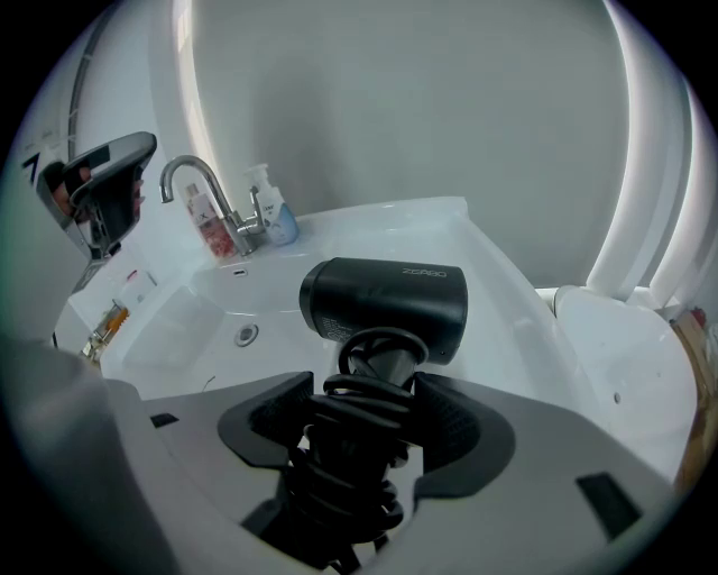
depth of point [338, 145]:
38.4 centimeters
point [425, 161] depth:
40.8 centimeters
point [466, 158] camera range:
37.7 centimeters
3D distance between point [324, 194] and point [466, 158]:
44.8 centimeters
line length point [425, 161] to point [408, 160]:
5.3 centimeters
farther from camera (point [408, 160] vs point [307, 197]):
point [307, 197]
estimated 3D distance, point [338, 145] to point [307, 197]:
19.2 centimeters
